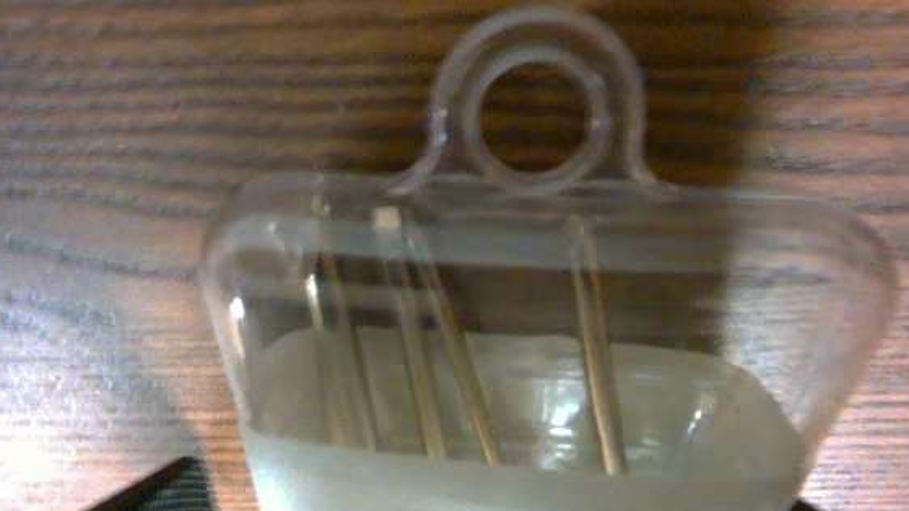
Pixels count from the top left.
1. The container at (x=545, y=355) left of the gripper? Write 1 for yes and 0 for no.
0
